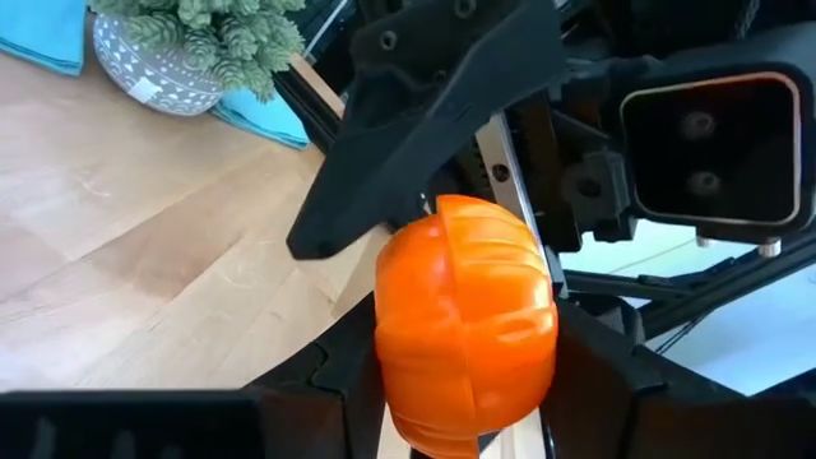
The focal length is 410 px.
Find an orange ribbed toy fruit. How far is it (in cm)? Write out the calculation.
Pixel: (466, 333)
Opposite edges: (376, 327), (556, 327)
Apparent size = 556 − 376 = 180 px
Actual size ≈ 3.5 cm
Distance from the camera = focal length × actual size ÷ apparent size = 410 × 3.5 ÷ 180 = 8.0 cm
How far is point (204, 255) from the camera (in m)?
0.282
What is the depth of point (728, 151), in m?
0.123
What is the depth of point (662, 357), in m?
0.067
